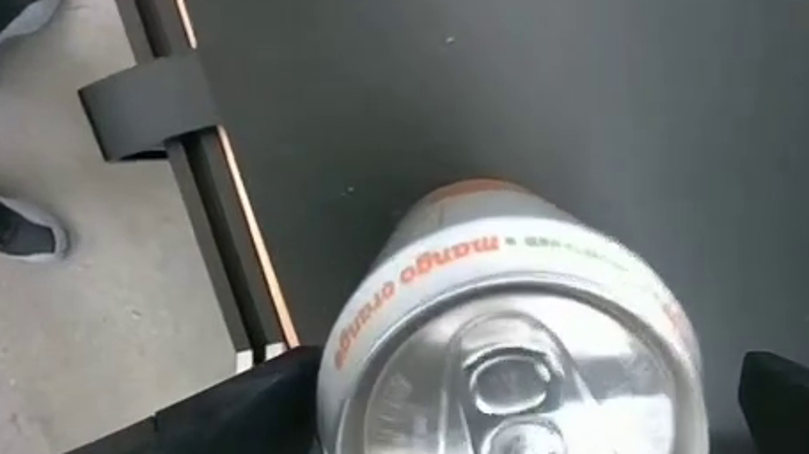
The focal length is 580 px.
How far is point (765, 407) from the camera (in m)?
0.099
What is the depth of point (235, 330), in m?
0.221
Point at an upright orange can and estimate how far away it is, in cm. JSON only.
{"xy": [510, 410], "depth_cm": 8.4}
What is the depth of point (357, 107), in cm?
20.3
